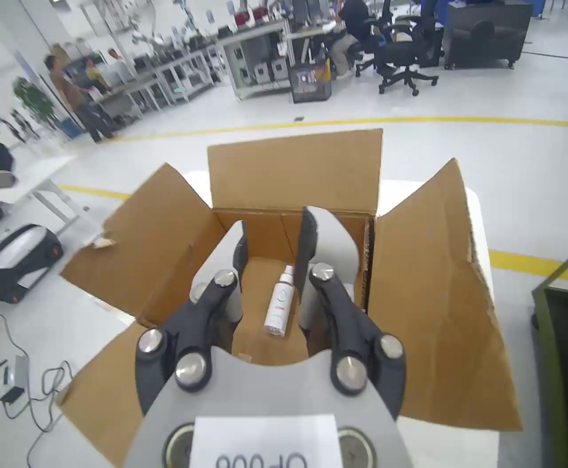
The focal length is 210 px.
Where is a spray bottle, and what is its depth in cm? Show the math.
Position in the image: (280, 301)
Opposite edges: (273, 334), (288, 265)
Span in the image = √((288 - 273)² + (334 - 265)²) = 71 px
Real span ≈ 13.3 cm
Depth = focal length · real span / span in the image = 210 · 13.3 / 71 = 39.3 cm
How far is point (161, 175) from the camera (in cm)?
34.8
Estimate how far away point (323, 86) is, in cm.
245.9
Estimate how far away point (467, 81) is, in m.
2.035
